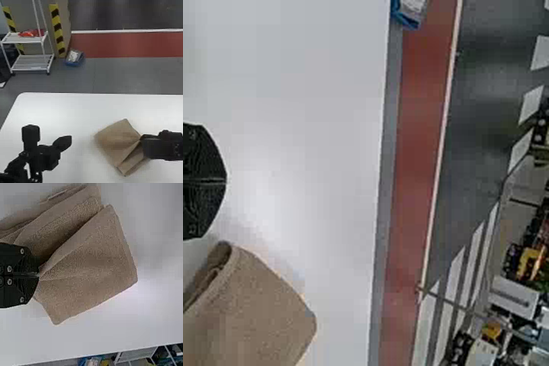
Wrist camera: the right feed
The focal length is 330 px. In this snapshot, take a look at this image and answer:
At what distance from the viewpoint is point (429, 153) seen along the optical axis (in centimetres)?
293.2

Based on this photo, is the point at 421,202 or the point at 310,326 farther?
the point at 421,202

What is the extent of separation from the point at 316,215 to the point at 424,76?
2.26m

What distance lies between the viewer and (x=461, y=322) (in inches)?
256.04

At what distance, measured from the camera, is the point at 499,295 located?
7144mm

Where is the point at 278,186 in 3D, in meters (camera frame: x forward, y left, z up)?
(0.353, 0.096, -0.004)

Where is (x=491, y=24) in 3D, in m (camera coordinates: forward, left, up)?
(3.534, -1.298, 1.643)

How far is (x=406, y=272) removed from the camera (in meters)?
3.20

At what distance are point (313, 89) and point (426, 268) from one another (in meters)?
3.58

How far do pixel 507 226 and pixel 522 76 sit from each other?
3.65 m

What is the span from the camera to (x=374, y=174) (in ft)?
1.71

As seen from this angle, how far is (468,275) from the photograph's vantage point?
19.194 ft

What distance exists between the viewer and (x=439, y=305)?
15.345 feet

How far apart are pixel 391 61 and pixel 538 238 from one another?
1191.8 cm

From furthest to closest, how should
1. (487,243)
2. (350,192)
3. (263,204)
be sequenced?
(487,243)
(350,192)
(263,204)

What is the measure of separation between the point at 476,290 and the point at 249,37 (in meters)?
7.27

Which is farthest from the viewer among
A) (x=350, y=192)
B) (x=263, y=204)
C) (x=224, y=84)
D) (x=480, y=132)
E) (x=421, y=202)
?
(x=480, y=132)

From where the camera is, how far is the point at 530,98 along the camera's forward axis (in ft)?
21.69

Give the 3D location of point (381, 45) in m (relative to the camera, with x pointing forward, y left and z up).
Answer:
(0.444, -0.021, 0.185)

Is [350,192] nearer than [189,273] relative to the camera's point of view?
No

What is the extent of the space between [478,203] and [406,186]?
9.075 ft

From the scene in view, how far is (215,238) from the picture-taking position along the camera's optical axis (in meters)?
0.30
